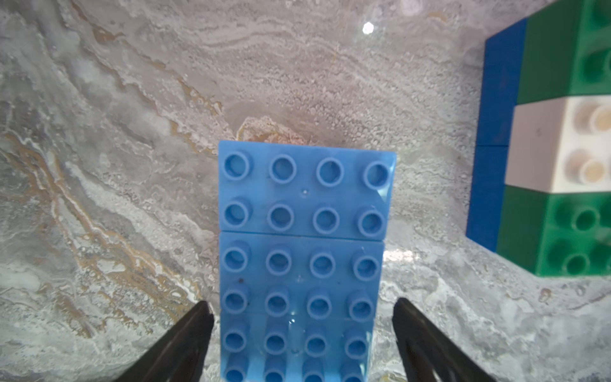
I'd like the distance from the camera to the light-blue studded plastic slab seen at (304,231). Give it in centimetres. Round it.
around 8 centimeters

i need the depth for point (98,293)
Give it in centimetres. Round it.
around 13 centimeters

From the camera's point of view, which is nearer: point (515,33) or point (539,370)?
point (515,33)

Is point (115,335) located more distant from the camera compared to point (539,222)?
yes

i need the depth for point (488,169)
Give it in centimetres. Round it.
around 11 centimeters

